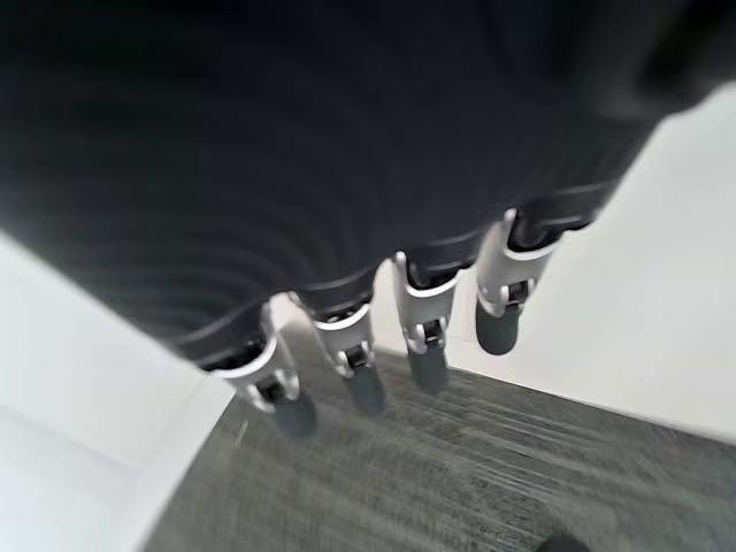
Input: Quick one: depth of the spot at pixel (281, 278)? Tell me briefly.
Output: It's 5.8cm away.
Input: How far is it from the spot at pixel (331, 227) over to the spot at pixel (320, 275)? Tell me briefly.
Output: Estimated: 1.1cm.
Input: Estimate the real-world distance between the spot at pixel (281, 278) and the spot at pixel (162, 413). Tell me briefly.
Output: Somewhere around 72.6cm.
Input: Can you tell how far the spot at pixel (320, 275) is from the camera? Tell me briefly.
Output: Somewhere near 6.2cm.
